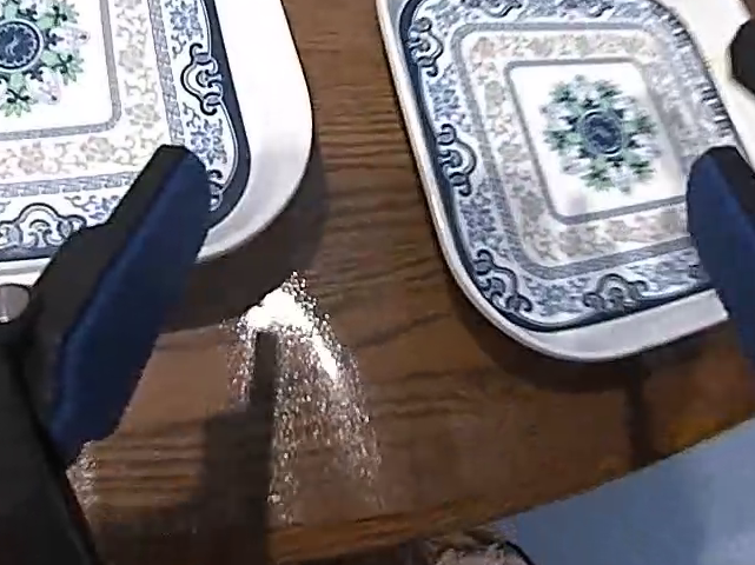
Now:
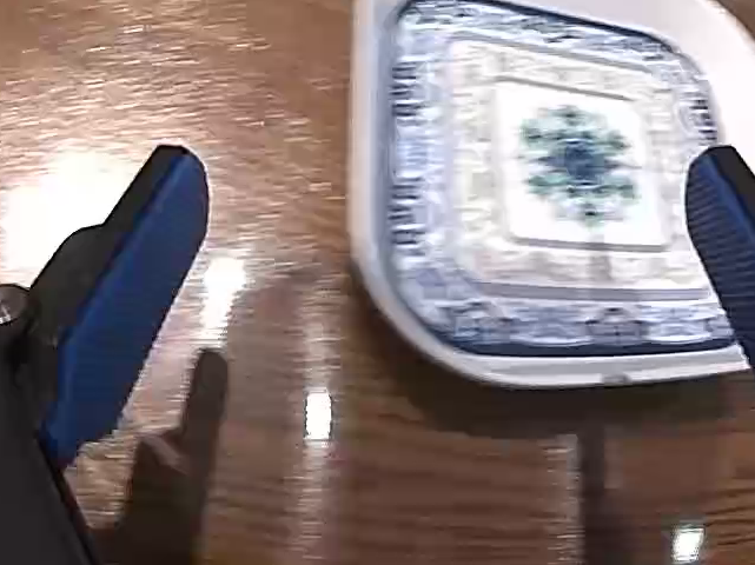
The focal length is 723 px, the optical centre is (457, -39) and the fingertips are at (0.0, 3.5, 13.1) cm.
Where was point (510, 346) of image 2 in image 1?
out of view
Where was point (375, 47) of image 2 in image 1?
out of view
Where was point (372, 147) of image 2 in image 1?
out of view
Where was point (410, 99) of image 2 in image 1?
out of view
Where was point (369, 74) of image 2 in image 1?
out of view
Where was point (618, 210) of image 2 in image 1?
[55, 89]
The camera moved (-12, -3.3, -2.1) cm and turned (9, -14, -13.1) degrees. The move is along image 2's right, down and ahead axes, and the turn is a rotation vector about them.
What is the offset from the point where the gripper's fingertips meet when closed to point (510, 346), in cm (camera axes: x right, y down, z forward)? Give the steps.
Match in image 1: out of view, so can't triangulate
Depth: about 16.2 cm
Right of the camera: about 1.3 cm
Down from the camera: about 9.6 cm
From the fingertips = (right, down, depth) - fingertips = (1.3, 9.6, 16.2) - (0.0, 3.5, 13.1) = (1.3, 6.1, 3.1) cm
Between the fingers? no
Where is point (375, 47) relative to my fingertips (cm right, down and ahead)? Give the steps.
Match in image 1: out of view, so can't triangulate
Depth: about 20.8 cm
Right of the camera = (x - centre x) * depth / focal length = (375 - 457) * 20.8 / 723 = -2.4 cm
Down from the camera = (y - centre y) * depth / focal length = (47 - (-39)) * 20.8 / 723 = 2.5 cm
From the fingertips = (right, down, depth) - fingertips = (-2.4, 2.5, 20.8) - (0.0, 3.5, 13.1) = (-2.4, -1.0, 7.7) cm
Between the fingers? no
